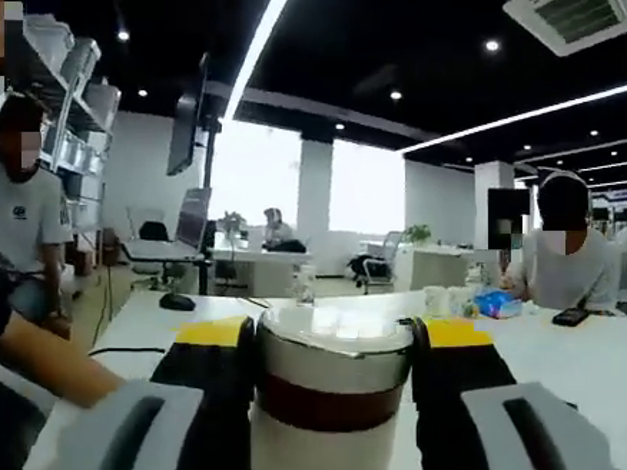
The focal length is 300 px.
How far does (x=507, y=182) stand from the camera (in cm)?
469.7

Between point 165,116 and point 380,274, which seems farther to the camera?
point 165,116

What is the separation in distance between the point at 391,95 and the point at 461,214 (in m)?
2.963

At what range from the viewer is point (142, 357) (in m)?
0.433

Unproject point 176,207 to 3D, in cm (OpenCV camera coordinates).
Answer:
(-205.4, -35.5, 420.3)

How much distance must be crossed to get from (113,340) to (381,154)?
5.384 metres

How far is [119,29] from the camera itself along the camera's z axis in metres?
2.265

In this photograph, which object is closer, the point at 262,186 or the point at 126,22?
the point at 126,22

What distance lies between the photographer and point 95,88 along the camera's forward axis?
2487mm

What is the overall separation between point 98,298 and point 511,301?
310.2cm

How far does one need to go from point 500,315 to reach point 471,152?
5.234m

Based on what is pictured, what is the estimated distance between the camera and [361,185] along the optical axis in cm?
515.0

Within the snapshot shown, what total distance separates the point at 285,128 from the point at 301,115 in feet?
1.119

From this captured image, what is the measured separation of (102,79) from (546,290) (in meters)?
4.381

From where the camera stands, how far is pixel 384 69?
3.058 meters

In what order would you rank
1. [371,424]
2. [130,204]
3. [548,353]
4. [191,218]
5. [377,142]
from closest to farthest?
[371,424] < [548,353] < [191,218] < [130,204] < [377,142]

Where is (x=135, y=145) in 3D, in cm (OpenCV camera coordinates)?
(-283.1, -127.7, 400.3)

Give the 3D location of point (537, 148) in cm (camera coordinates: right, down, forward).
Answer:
(399.7, -136.9, 413.5)

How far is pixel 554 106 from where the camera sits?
2485 mm

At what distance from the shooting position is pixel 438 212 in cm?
530.0

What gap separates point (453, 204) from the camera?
537.3 centimetres

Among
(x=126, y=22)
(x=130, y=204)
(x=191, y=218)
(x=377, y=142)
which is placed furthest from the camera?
(x=377, y=142)

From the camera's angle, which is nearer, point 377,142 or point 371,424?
point 371,424
